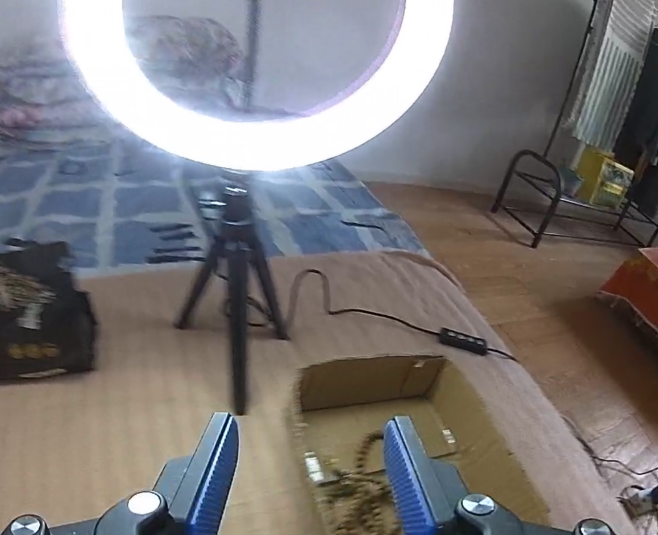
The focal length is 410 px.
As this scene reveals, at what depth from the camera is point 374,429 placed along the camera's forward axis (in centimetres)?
36.8

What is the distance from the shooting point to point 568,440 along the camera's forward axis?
0.411m

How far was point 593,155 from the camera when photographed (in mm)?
1746

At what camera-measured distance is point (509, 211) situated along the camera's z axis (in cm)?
192.3

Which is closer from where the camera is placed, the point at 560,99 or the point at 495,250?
the point at 495,250

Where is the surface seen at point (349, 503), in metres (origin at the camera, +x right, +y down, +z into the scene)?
(0.019, 0.189, 0.291)

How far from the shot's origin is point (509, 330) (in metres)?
1.154

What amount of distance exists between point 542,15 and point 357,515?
2282mm

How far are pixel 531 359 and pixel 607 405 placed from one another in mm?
295

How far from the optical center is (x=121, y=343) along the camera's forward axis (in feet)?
1.295

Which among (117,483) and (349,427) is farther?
(349,427)

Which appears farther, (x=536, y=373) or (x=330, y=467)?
(x=536, y=373)

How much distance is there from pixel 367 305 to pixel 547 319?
998mm

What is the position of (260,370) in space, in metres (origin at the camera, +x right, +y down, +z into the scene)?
(-0.071, 0.106, 0.411)

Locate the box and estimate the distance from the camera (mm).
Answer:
(373,381), 378 mm

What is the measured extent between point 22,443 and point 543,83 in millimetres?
2447

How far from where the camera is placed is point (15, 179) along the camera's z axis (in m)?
0.683

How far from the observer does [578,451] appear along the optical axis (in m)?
0.399
